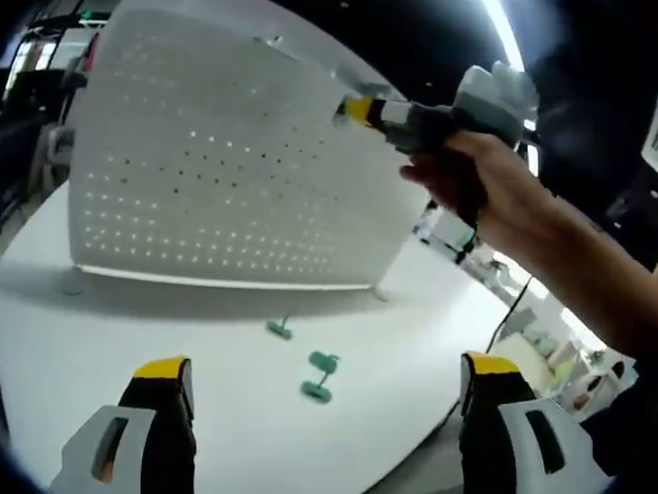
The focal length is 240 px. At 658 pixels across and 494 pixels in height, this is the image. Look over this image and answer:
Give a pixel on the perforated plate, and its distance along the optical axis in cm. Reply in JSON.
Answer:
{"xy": [209, 163], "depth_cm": 26.9}

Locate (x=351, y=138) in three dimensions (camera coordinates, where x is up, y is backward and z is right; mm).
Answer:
(176, -363, 37)

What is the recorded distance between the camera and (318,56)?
229.2 cm

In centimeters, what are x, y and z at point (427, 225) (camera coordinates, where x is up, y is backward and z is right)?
(40.5, -426.9, 188.0)

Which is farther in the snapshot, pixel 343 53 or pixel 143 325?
pixel 343 53

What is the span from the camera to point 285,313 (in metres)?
0.407

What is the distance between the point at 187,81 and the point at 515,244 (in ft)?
1.188

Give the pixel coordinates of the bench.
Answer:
(96,342)

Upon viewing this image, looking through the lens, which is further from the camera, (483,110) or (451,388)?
(451,388)

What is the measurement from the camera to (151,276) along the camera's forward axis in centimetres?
29.8

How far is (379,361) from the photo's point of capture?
397 mm

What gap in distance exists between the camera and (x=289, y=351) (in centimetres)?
33.2

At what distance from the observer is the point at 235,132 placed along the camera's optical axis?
265 millimetres

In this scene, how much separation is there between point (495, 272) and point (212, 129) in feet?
12.704

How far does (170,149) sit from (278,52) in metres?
0.183

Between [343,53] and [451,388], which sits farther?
[343,53]

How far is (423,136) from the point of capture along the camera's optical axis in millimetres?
172

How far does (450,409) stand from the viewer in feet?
1.092

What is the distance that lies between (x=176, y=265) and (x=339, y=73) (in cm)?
323.9
